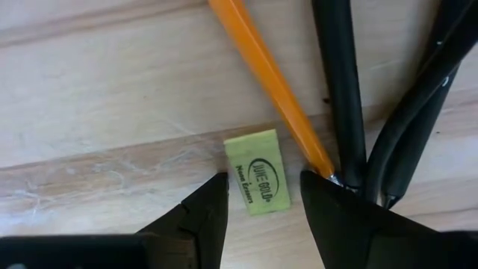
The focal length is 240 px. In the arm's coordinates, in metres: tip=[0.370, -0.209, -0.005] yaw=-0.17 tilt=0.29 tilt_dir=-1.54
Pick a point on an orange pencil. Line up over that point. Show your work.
Orange pencil: at (269, 82)
Where the gripper would land: (263, 179)
Gap right in the image ≈ -0.001 m
Gap up in the image ≈ 0.048 m
Image right, in the arm's axes = (cos(yaw), sin(yaw)) = (cos(-0.17), sin(-0.17)) = (0.986, -0.169)
Image up, in the arm's axes = (-sin(yaw), cos(yaw)) = (0.169, 0.986)
Move = gap right · image right + gap up · image up = -0.001 · (0.986, -0.169) + 0.048 · (0.169, 0.986) = (0.007, 0.047) m
Goal = tip + move = (0.370, -0.209) + (0.007, 0.047) = (0.377, -0.162) m
Distance to move = √(0.007² + 0.047²) = 0.048 m
Lined up already (within 0.02 m)? 0.048 ≥ 0.02, so no
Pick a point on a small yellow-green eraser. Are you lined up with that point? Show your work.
Small yellow-green eraser: at (258, 179)
Where the gripper would land: (263, 179)
Gap right in the image ≈ -0.003 m
Gap up in the image ≈ 0.008 m
Image right, in the arm's axes = (cos(yaw), sin(yaw)) = (cos(-0.17), sin(-0.17)) = (0.986, -0.169)
Image up, in the arm's axes = (-sin(yaw), cos(yaw)) = (0.169, 0.986)
Move = gap right · image right + gap up · image up = -0.003 · (0.986, -0.169) + 0.008 · (0.169, 0.986) = (-0.002, 0.008) m
Goal = tip + move = (0.370, -0.209) + (-0.002, 0.008) = (0.368, -0.201) m
Distance to move = √((-0.002)² + 0.008²) = 0.008 m
Lined up (within 0.02 m)? 0.008 < 0.02, so yes
